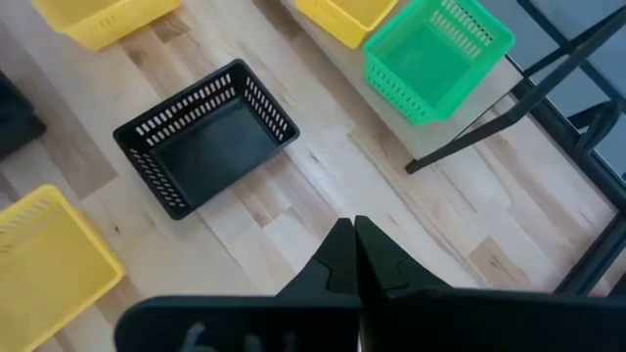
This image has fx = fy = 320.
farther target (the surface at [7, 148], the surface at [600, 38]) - the surface at [7, 148]
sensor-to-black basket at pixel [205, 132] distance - 37.8cm
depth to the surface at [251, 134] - 38.8cm
